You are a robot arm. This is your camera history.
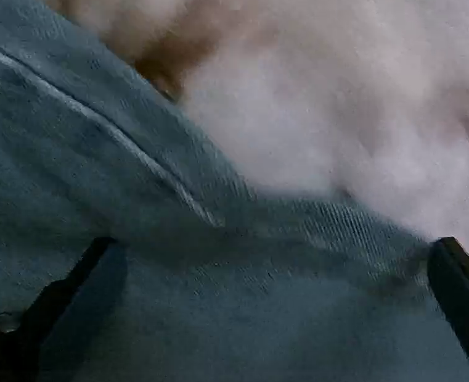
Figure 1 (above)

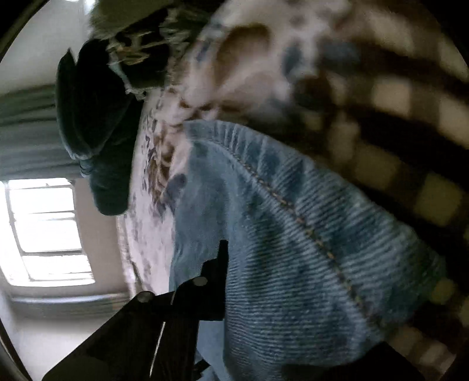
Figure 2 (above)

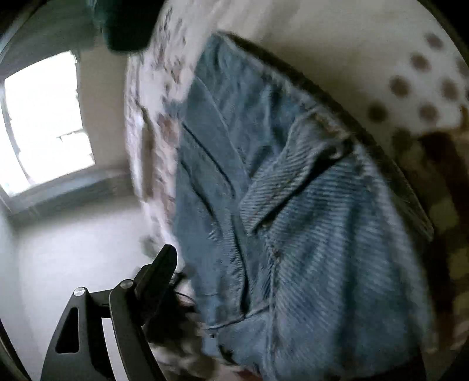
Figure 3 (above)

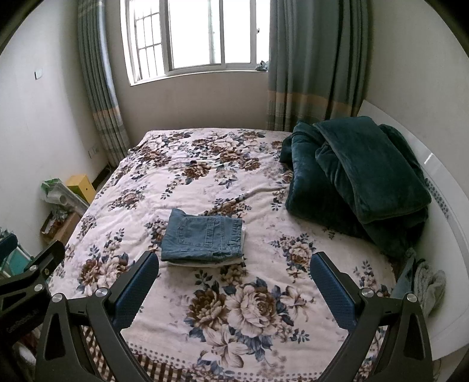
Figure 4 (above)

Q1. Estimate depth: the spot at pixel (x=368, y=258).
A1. ~62.2 cm

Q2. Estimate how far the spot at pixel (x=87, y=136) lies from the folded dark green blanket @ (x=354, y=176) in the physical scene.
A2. ~241.0 cm

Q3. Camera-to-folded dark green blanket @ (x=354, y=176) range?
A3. ~63.5 cm

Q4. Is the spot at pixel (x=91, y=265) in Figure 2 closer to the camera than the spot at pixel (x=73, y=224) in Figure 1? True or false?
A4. false

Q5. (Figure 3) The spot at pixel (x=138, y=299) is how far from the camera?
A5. ~6.5 cm

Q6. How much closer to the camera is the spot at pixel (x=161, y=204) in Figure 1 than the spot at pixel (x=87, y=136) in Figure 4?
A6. 142.4 cm

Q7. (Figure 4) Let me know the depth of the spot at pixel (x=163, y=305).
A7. ~51.4 cm

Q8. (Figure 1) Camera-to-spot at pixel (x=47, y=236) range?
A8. ~9.5 cm

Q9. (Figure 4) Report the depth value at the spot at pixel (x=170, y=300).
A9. ~53.3 cm

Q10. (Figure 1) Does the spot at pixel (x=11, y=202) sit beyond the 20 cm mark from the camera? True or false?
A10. false

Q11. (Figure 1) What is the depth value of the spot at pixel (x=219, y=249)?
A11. ~10.4 cm

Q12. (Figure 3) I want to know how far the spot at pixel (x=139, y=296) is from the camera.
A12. ~6.6 cm

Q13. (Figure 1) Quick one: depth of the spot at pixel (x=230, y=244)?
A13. ~10.4 cm

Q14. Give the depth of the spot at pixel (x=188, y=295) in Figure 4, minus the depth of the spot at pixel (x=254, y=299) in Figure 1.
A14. 44.1 cm

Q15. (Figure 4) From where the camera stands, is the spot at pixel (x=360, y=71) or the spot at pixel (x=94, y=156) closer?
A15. the spot at pixel (x=360, y=71)

